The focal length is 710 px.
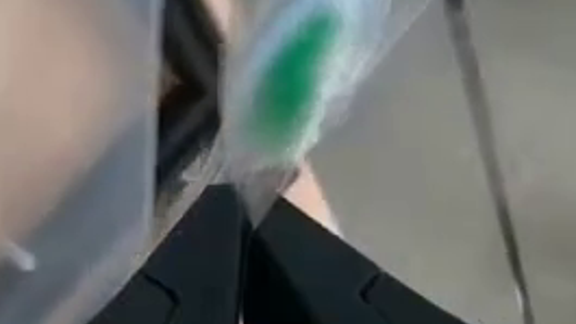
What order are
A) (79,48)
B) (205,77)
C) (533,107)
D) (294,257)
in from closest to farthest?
(294,257)
(79,48)
(205,77)
(533,107)

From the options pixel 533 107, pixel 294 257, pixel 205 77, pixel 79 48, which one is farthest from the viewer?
pixel 533 107

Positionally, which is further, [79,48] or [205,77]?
[205,77]

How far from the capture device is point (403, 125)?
2.21 metres

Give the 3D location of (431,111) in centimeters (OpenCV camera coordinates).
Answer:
(44.3, -16.5, 232.4)

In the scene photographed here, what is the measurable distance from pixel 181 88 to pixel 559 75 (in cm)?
294.1

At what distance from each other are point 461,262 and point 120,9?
2.76 metres

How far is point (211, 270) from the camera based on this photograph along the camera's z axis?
0.247 ft

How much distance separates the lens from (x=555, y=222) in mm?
3531

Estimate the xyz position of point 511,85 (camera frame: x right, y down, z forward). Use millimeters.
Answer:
(795, -283, 2680)

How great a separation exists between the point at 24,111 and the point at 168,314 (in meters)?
0.20

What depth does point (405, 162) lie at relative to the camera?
2.30m

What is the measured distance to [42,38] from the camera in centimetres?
23.7

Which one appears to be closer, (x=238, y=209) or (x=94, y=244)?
(x=238, y=209)

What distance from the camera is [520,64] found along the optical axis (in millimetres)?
2680

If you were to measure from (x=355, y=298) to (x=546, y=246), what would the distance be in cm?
367.8

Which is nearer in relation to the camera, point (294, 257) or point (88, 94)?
point (294, 257)

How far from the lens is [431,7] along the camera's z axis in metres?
2.12

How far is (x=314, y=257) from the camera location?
80mm

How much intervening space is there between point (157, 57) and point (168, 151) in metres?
0.04

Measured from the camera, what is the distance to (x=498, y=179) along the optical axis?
113.09 inches

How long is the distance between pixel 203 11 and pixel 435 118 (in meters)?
2.14

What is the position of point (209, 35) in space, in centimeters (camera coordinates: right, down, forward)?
(-3.2, -5.0, 27.6)
